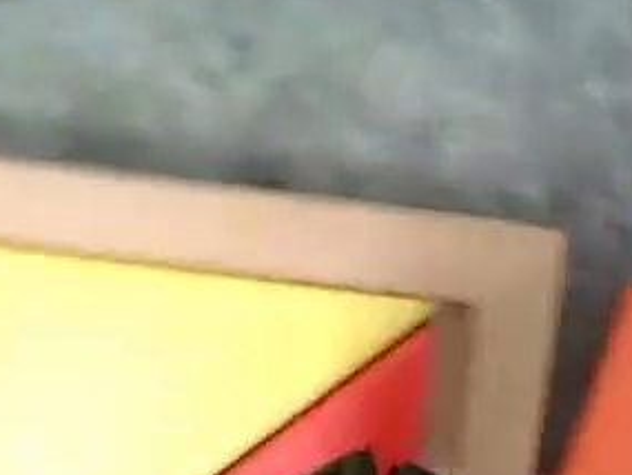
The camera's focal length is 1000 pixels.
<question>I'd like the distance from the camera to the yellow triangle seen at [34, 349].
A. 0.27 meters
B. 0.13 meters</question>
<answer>B</answer>
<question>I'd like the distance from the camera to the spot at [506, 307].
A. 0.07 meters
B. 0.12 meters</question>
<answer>B</answer>
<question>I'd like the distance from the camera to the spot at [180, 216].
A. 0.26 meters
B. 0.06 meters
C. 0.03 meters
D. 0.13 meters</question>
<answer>D</answer>
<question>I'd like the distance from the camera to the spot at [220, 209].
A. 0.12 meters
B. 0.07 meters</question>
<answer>A</answer>
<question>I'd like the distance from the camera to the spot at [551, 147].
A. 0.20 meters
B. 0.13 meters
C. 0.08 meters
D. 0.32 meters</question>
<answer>B</answer>
